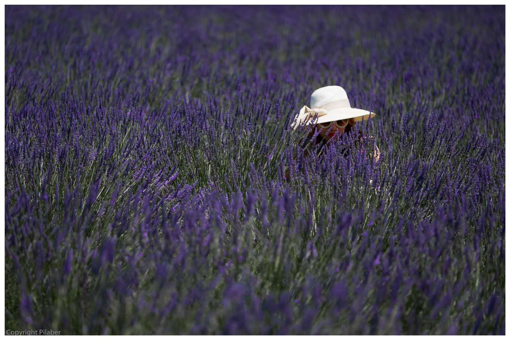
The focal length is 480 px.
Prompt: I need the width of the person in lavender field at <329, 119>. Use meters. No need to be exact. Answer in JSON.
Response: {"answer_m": 0.4}

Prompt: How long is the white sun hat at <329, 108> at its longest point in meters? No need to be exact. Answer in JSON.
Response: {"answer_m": 0.4}

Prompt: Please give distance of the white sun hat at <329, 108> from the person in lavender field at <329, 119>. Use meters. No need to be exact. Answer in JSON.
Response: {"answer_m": 0.1}

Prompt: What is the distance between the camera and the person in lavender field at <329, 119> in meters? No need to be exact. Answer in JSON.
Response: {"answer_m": 2.2}

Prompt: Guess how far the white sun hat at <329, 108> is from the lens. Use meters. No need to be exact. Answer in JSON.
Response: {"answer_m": 2.3}

